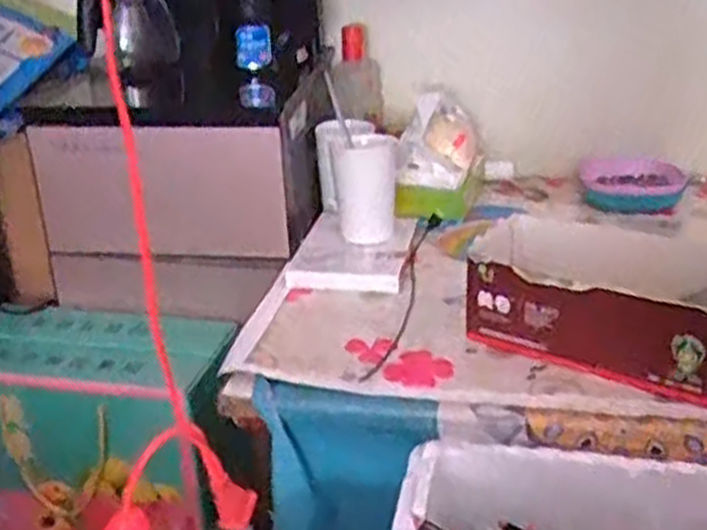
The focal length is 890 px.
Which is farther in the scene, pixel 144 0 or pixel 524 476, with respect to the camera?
pixel 144 0

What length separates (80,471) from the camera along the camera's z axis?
1.019m

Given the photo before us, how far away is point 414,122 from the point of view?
1.107 meters

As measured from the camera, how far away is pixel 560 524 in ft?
2.586

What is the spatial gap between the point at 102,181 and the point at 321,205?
275 millimetres

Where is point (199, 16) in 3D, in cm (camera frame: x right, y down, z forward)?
(-19.7, -31.7, 112.5)

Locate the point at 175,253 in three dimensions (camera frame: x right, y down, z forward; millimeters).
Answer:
(-210, -14, 1056)

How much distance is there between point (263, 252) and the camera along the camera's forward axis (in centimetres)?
103.6

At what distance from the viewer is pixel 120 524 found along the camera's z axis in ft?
1.724

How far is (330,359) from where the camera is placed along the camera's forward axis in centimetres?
85.5

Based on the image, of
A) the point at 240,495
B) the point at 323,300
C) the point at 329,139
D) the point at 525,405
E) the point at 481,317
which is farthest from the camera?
the point at 329,139

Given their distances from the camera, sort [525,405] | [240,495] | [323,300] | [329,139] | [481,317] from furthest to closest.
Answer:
[329,139], [323,300], [481,317], [525,405], [240,495]

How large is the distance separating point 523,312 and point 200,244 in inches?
16.08

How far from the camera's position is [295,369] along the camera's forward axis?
84.0 cm

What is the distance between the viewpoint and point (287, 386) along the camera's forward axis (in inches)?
31.80

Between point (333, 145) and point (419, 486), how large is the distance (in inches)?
17.90

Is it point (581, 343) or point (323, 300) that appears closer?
point (581, 343)

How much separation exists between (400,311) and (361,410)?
0.514 feet

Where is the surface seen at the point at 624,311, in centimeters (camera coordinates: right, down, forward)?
(23.1, 3.9, 76.2)

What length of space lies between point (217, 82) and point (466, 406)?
0.607 meters

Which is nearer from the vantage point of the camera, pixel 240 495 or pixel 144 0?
pixel 240 495

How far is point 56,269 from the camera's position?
111.6 cm

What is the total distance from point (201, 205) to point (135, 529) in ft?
1.772
